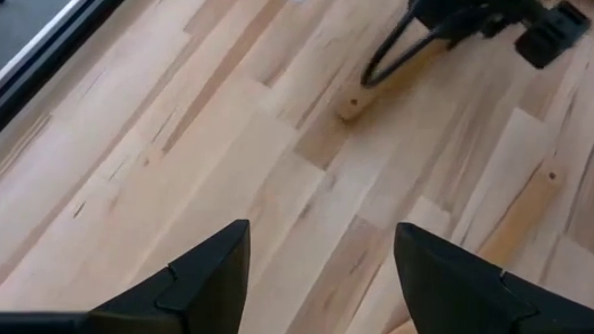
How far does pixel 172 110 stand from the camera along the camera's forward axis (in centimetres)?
36.0

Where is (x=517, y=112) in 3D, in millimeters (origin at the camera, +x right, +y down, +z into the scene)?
(233, -57, 395)

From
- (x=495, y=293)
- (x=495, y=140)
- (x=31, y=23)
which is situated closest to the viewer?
(x=495, y=293)

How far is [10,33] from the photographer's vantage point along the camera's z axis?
130.5 centimetres

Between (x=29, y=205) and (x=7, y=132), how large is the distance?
0.250 ft

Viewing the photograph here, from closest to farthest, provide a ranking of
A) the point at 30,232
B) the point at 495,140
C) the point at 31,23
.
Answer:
the point at 30,232 → the point at 495,140 → the point at 31,23

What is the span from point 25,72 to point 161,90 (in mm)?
126

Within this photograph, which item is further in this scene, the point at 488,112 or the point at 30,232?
the point at 488,112

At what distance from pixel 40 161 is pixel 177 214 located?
13.7cm

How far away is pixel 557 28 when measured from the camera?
29.2 cm

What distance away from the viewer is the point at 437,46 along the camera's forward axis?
41.0 centimetres

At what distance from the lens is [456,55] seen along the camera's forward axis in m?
0.409

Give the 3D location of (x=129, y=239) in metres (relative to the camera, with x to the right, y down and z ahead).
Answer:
(-0.148, 0.064, 0.321)

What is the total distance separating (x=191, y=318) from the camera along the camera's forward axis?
2.35 inches

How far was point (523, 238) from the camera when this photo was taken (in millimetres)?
355

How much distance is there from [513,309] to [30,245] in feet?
1.213

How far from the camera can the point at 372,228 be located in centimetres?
34.4

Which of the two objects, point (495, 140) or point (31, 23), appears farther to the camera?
point (31, 23)

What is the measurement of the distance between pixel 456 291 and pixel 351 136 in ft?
0.990

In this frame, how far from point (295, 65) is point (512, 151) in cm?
23.8

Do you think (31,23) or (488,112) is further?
(31,23)

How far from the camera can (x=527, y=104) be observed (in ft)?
1.309

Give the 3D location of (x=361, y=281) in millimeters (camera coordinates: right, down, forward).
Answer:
(57, 103, 328)
